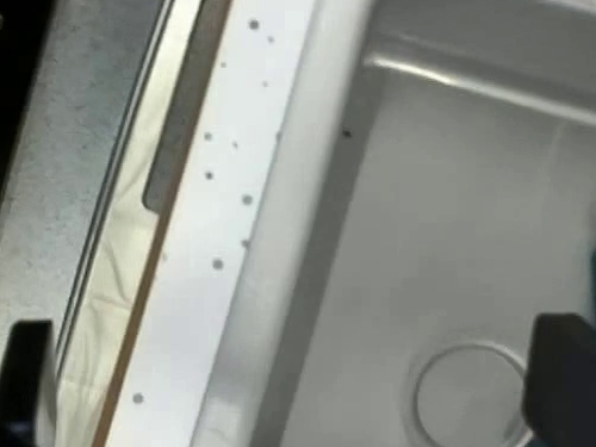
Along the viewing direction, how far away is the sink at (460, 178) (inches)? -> 11.5 in
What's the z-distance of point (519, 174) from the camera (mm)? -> 293 mm
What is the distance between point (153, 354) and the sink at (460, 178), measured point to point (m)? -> 0.121 m
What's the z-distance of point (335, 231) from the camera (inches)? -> 11.2 in
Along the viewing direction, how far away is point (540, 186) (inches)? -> 11.6 in
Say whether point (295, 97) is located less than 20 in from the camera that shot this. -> yes
